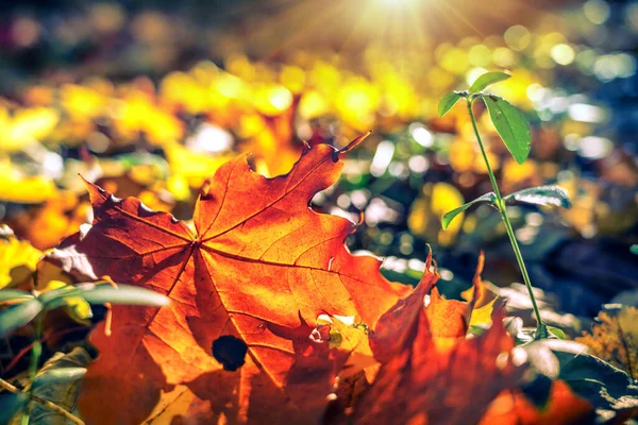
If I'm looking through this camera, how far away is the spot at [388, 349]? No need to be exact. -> Roughly 0.27 m
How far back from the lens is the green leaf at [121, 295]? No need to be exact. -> Roughly 0.23 m
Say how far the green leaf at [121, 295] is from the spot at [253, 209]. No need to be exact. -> Roughly 0.08 m
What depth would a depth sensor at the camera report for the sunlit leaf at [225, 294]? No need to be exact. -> Roughly 0.29 m
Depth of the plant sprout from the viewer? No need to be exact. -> Roughly 0.30 m
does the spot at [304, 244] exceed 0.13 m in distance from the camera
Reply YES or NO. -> YES
